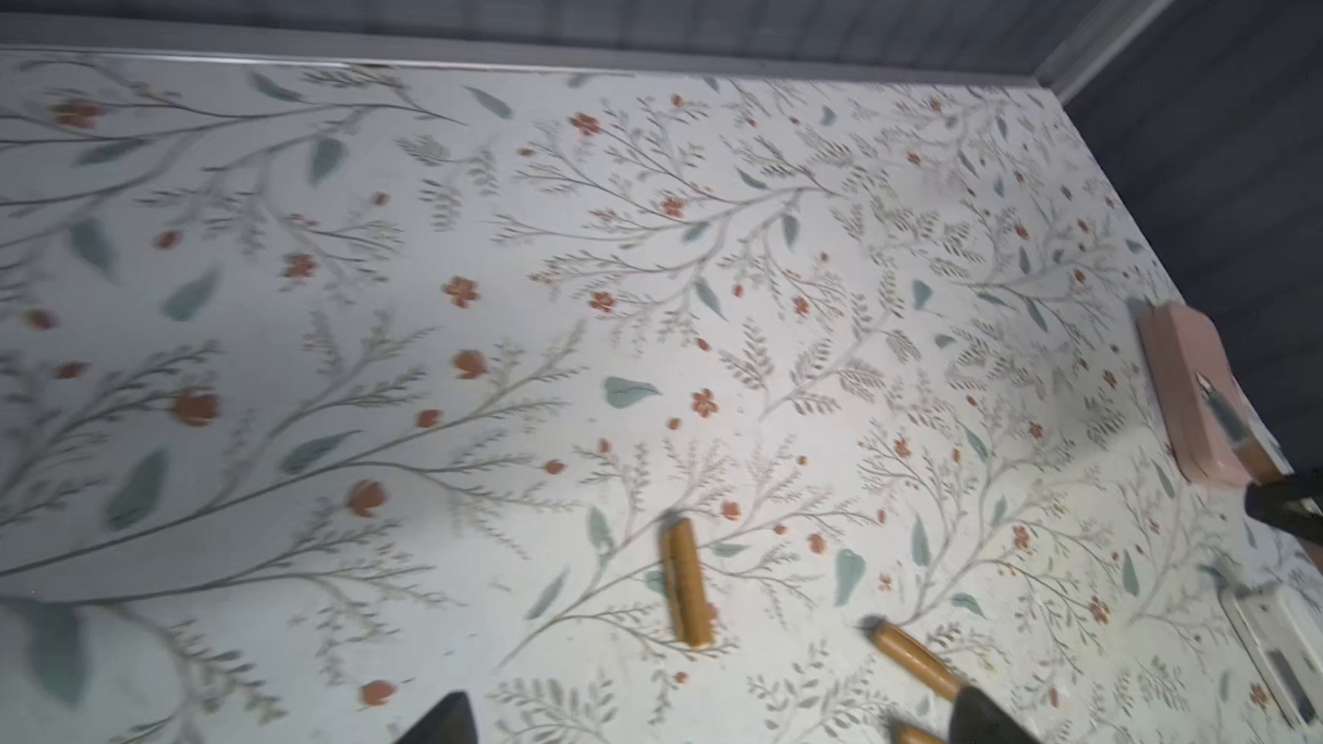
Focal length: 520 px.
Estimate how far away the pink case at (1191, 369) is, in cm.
44.4
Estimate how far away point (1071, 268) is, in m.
0.499
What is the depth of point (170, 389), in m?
0.211
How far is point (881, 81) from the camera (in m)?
0.489
